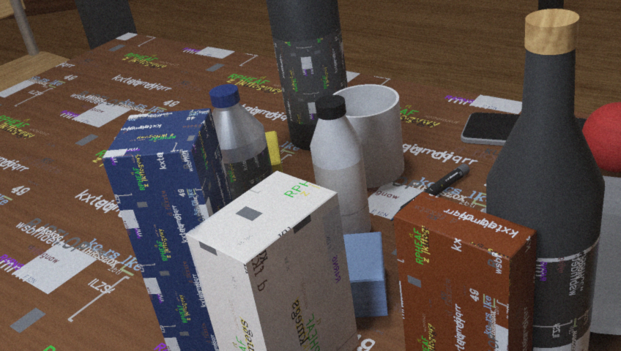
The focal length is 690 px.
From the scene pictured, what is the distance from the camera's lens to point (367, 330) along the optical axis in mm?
626

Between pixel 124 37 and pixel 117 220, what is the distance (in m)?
0.697

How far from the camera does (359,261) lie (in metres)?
0.640

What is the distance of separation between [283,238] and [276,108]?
0.572m

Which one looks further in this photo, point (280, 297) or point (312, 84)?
point (312, 84)

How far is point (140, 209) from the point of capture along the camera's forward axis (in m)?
0.530

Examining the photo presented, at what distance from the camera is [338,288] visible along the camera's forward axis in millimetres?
564

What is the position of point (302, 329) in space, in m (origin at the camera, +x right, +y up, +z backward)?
(-0.006, -0.121, -0.541)

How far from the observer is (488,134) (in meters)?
0.875

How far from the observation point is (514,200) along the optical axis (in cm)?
44.3

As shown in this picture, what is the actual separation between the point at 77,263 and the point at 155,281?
0.248m

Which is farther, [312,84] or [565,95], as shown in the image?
[312,84]

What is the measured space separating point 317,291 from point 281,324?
42 millimetres

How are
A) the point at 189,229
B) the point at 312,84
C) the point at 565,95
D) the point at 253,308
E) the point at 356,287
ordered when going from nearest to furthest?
the point at 565,95 → the point at 253,308 → the point at 189,229 → the point at 356,287 → the point at 312,84

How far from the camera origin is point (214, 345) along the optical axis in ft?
1.983

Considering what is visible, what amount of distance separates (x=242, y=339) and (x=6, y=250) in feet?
1.387

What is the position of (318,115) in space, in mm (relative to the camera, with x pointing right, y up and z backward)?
(8, 60, -680)

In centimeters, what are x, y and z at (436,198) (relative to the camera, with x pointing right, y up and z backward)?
(8.9, -1.6, -48.3)

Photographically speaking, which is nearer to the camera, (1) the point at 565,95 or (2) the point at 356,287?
(1) the point at 565,95

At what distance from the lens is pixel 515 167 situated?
17.36 inches

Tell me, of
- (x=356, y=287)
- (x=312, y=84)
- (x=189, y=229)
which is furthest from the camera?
(x=312, y=84)

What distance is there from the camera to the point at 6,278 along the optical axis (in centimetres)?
77.2

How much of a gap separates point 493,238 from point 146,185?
0.255 meters
